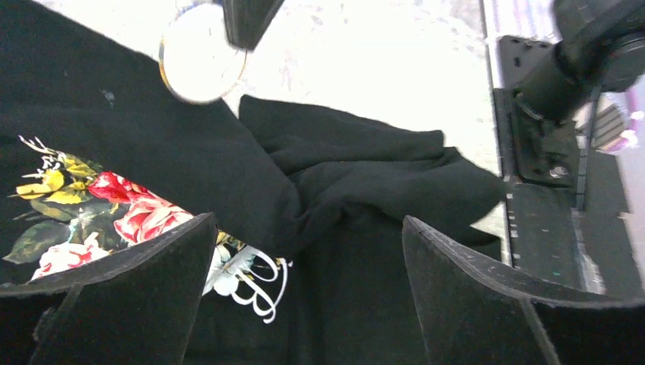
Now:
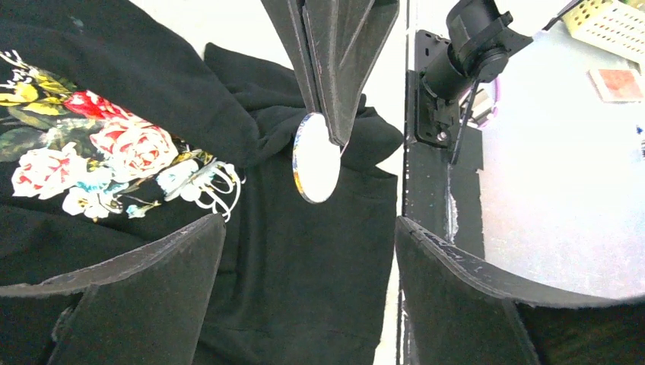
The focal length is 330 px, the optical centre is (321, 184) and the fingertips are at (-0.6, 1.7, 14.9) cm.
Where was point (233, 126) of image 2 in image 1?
[265, 197]
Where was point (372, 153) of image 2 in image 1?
[463, 214]
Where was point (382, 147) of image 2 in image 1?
[478, 203]
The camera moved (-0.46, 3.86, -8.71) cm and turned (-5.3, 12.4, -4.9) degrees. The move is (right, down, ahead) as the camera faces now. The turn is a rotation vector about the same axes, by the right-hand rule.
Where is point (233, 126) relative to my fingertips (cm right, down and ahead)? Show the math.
Match in image 1: (265, 197)
Lens distortion: small
Without the rotation = (265, 197) rotated by (5.3, -12.4, 4.9) degrees = (188, 158)
Shift in x = 188 − 233 = -45 px
Pixels from centre = 188 − 321 = -133 px
Depth = (focal length × move right − pixels from centre × move ahead) ÷ shift = (330 × (-0.46) − (-133) × (-8.71)) ÷ (-45) = (-151.8 − 1158.43) ÷ (-45) = -1310.23 ÷ (-45) = 29.1 cm
Right of the camera = (x − centre x) × depth ÷ focal length = (233 − 321) × 29.1 ÷ 330 = -7.8 cm
Down from the camera = (y − centre y) × depth ÷ focal length = (126 − 184) × 29.1 ÷ 330 = -5.1 cm
Offset = (right, down, depth) − fingertips = (-7.8, -5.1, 29.1) − (-0.6, 1.7, 14.9) = (-7.2, -6.8, 14.2) cm
Between the fingers? no
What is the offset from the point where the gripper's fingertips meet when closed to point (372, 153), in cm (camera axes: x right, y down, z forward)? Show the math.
Match in image 1: (463, 214)
Lens distortion: small
Without the rotation = (463, 214) rotated by (5.3, -12.4, 4.9) degrees = (382, 191)
Shift in y = 191 − 153 = 38 px
Pixels from centre = 191 − 184 = 7 px
Depth = (focal length × move down − pixels from centre × move ahead) ÷ shift = (330 × 3.86 − 7 × (-8.71)) ÷ 38 = (1273.8 − (-60.97)) ÷ 38 = 1334.77 ÷ 38 = 35.1 cm
Right of the camera = (x − centre x) × depth ÷ focal length = (372 − 321) × 35.1 ÷ 330 = 5.4 cm
Down from the camera = (y − centre y) × depth ÷ focal length = (153 − 184) × 35.1 ÷ 330 = -3.3 cm
Offset = (right, down, depth) − fingertips = (5.4, -3.3, 35.1) − (-0.6, 1.7, 14.9) = (6.0, -5.0, 20.2) cm
Between the fingers? no
